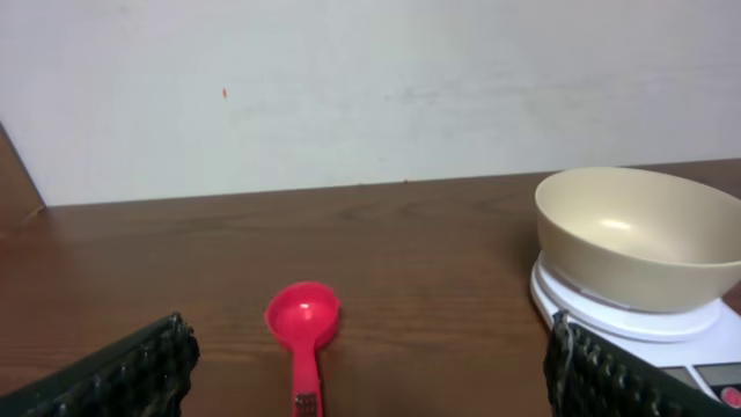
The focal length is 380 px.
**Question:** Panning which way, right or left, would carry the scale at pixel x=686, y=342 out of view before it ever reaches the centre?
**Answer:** left

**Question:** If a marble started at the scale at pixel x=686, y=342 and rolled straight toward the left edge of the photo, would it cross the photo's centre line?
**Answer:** yes

